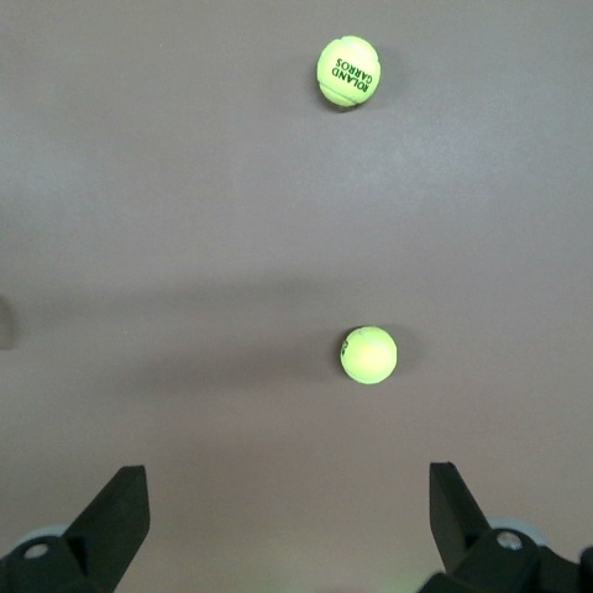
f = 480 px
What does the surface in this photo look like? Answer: It is a plain, smooth, greyish surface with soft shadows and faint reflections.
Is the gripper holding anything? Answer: No, the gripper's jaws are open and nothing is between them.
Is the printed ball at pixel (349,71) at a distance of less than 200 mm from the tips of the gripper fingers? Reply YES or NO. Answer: NO.
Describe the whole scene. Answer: Two bright yellow-green tennis balls lie apart from each other, one near the top and the other lower down, right of centre. The upper one has the words Roland Garros printed on it in dark letters. Two black gripper fingers reach in from the bottom corners.
